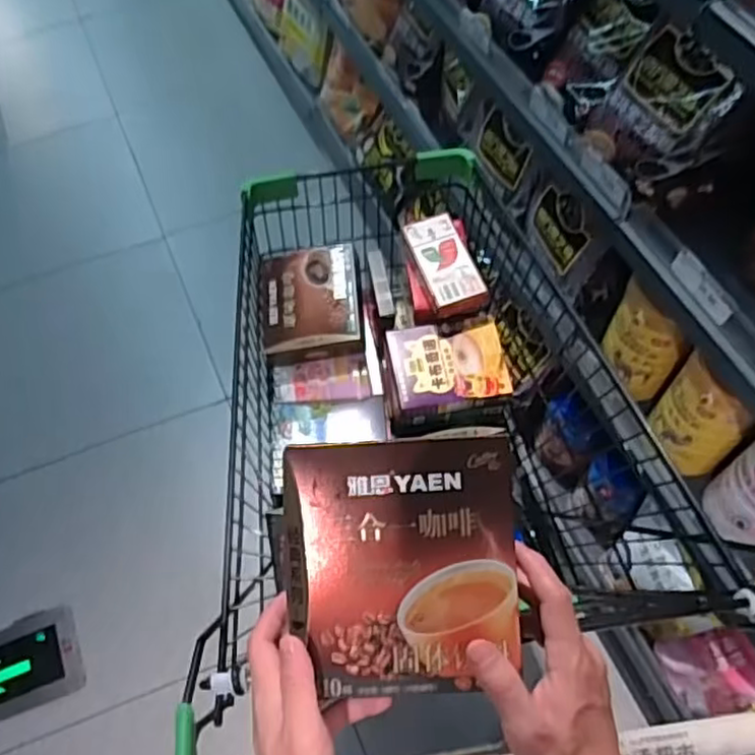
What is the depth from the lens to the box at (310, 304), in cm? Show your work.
Edge pixels: (308, 247), (308, 355)
Real span across the line of sight: about 17.1 cm
Span in pixels = 355 - 247 = 108 px
Focal length: about 700 px
Distance from the camera = focal length * real span / span in pixels = 700 * 17.1 / 108 = 110.8 cm
